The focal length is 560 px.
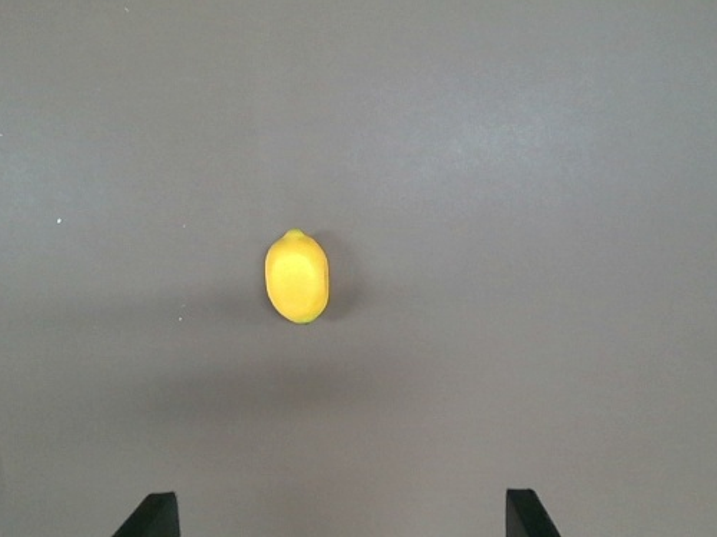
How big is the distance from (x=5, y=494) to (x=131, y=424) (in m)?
0.18

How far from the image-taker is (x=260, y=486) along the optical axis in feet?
1.99

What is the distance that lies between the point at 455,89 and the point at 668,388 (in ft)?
1.24

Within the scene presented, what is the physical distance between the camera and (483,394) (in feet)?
1.89

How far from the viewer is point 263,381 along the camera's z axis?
59.1cm

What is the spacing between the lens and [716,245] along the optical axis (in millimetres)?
540

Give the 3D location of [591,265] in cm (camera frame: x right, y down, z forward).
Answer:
(23.5, -0.3, 55.1)

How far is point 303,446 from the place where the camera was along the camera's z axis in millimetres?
596

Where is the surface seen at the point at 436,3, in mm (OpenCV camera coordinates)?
(74, -251, 534)

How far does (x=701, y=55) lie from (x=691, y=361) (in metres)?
0.30

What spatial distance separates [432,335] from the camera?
0.57 meters

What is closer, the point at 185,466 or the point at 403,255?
the point at 403,255

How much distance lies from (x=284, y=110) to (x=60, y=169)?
0.782ft

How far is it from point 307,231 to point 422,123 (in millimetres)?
155

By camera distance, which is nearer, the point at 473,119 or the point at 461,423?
the point at 473,119

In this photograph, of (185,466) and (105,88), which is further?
(185,466)

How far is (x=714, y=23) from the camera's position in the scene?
51.7 centimetres

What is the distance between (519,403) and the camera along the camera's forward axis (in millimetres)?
573

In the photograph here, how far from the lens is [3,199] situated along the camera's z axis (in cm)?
58.8

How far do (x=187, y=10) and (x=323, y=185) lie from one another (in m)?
0.21

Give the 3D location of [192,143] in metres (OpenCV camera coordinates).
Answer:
(-0.165, -0.124, 0.567)
